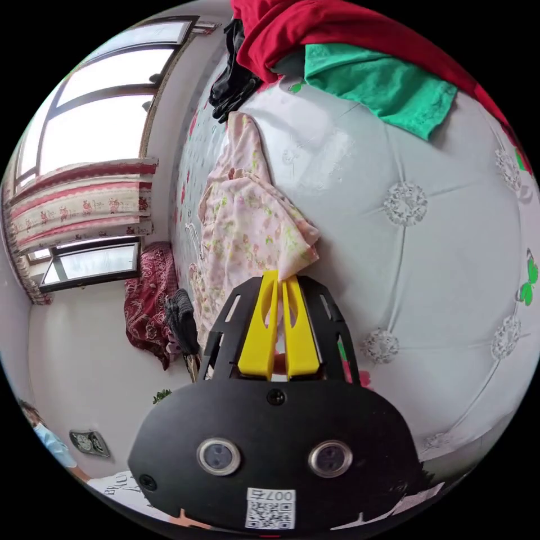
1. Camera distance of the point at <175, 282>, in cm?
The depth is 125.8 centimeters.
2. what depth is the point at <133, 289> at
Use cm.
Roughly 115.4 centimeters.
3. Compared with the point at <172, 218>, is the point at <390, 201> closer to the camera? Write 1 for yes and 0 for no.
1
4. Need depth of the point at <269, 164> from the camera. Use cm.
About 17.9 centimeters from the camera.
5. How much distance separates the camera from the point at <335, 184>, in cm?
11.6 centimeters, roughly.
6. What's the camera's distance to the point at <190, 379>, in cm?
About 115.9 centimeters.
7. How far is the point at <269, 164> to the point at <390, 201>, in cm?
roughly 15.9 centimeters
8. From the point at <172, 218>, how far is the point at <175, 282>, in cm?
roughly 58.9 centimeters
